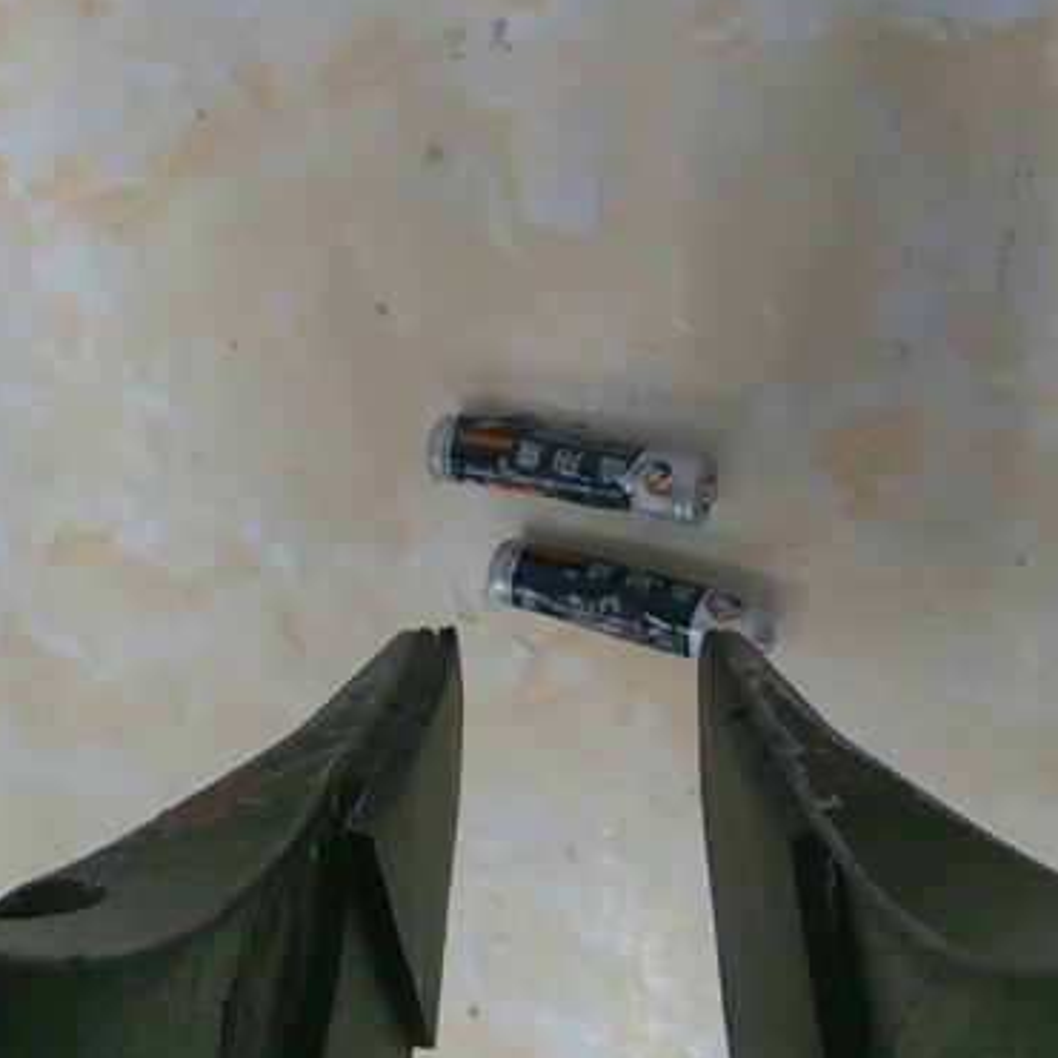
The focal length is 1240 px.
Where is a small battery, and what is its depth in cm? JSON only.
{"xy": [659, 610], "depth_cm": 17.4}
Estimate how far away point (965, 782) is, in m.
0.172
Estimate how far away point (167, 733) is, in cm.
24.5
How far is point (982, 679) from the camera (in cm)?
16.6
